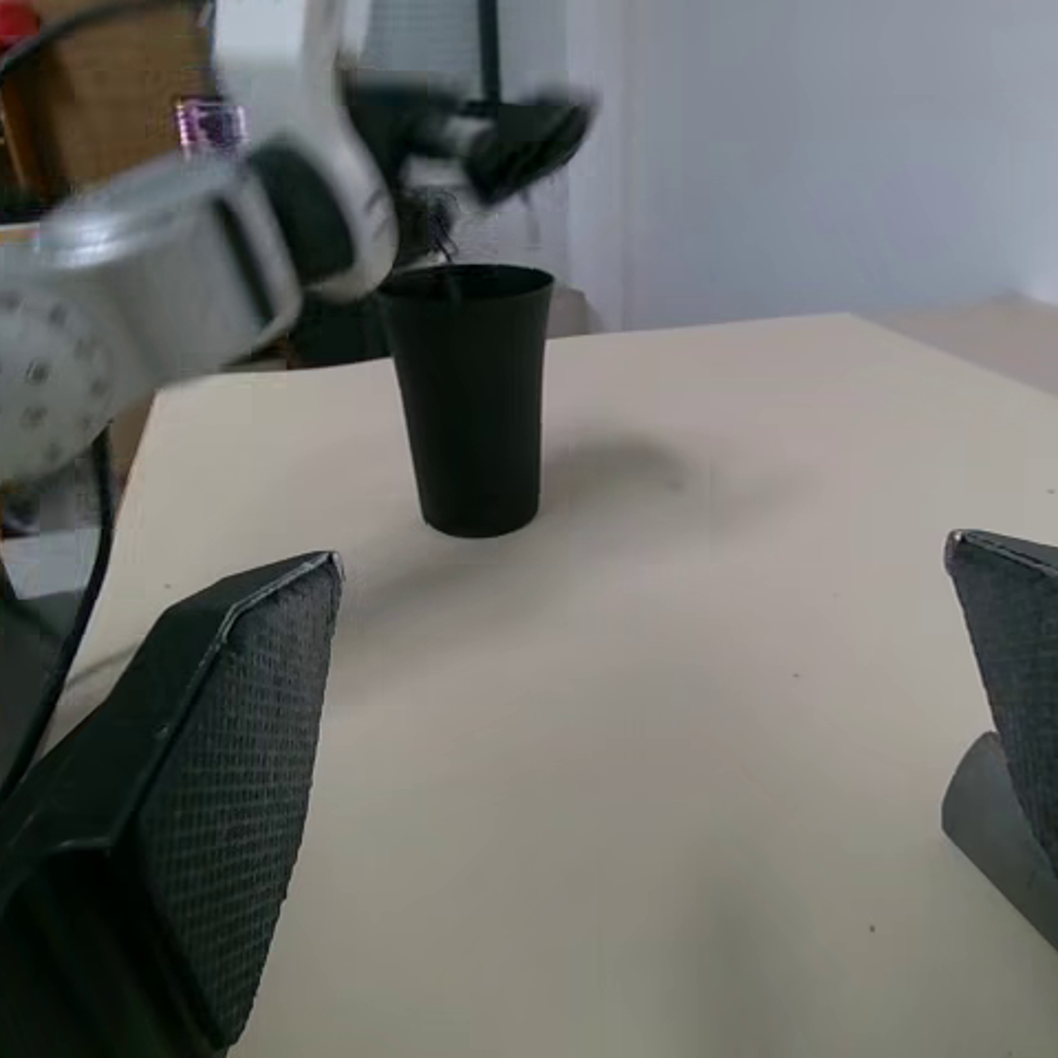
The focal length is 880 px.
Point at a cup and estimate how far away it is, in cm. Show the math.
Position in the image: (468, 400)
Opposite edges: (402, 401), (541, 401)
Size in the image = 541 - 402 = 139 px
Real size ≈ 5.8 cm
Distance = focal length * real size / size in the image = 880 * 5.8 / 139 = 36.7 cm
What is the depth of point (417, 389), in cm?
35.1
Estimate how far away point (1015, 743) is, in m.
0.089
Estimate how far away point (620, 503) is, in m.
0.424
